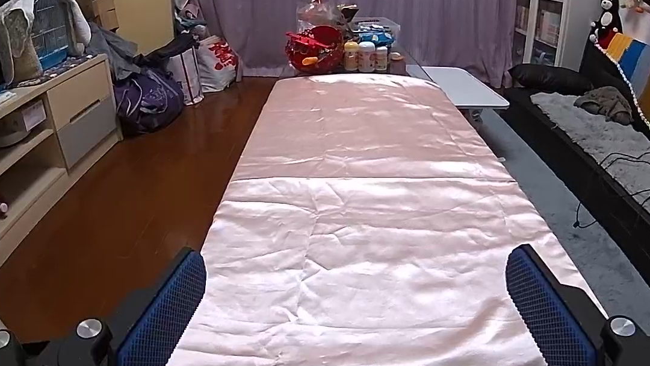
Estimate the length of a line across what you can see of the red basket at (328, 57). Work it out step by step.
Actual size ≈ 21.2 cm
Opposite edges: (284, 49), (343, 49)
Apparent size = 343 − 284 = 59 px
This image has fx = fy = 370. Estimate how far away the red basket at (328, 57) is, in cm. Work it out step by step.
Distance from the camera = focal length × actual size ÷ apparent size = 370 × 21.2 ÷ 59 = 132.9 cm
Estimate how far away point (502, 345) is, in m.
0.346
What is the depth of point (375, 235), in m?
0.530
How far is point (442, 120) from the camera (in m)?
0.934
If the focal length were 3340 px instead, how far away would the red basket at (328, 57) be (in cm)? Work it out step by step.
Distance from the camera = focal length × actual size ÷ apparent size = 3340 × 21.2 ÷ 59 = 1200.1 cm
